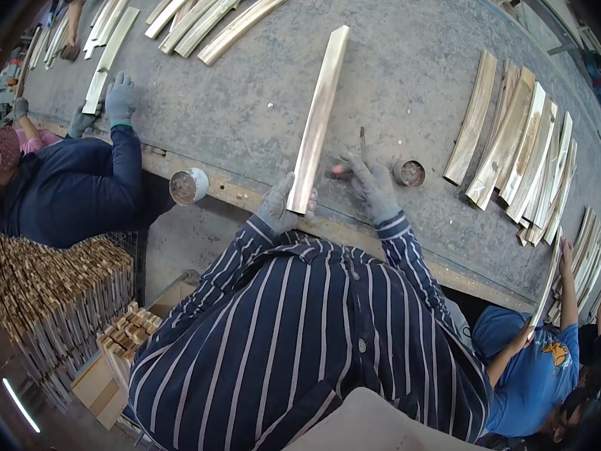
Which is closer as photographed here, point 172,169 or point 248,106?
point 248,106

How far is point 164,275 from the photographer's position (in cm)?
154.4

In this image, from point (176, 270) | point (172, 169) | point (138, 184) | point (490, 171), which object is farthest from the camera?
point (176, 270)

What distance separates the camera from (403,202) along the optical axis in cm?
46.8

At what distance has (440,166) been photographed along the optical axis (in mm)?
441

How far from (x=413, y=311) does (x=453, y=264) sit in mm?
377

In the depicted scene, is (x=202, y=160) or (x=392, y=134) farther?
(x=202, y=160)

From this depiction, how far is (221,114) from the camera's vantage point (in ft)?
1.50

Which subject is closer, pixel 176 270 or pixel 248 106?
pixel 248 106

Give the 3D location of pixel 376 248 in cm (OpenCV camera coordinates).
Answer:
(17.3, 5.2, 50.2)

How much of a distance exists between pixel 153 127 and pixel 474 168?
0.80 meters

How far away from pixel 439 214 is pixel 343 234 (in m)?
0.23

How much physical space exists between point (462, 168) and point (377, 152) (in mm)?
208

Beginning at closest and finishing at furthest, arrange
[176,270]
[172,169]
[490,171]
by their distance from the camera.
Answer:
[490,171] → [172,169] → [176,270]

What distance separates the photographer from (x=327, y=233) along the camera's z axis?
501 millimetres

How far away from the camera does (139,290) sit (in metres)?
1.54

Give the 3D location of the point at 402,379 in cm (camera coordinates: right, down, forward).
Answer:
(8.9, 13.4, 15.4)

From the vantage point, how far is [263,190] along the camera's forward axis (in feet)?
1.60

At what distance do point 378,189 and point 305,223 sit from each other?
0.641ft

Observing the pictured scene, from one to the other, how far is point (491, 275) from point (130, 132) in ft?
3.32

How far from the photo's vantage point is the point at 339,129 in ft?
1.48

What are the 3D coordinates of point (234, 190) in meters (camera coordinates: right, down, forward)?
(-0.145, -0.078, 0.495)

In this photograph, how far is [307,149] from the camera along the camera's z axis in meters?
0.39
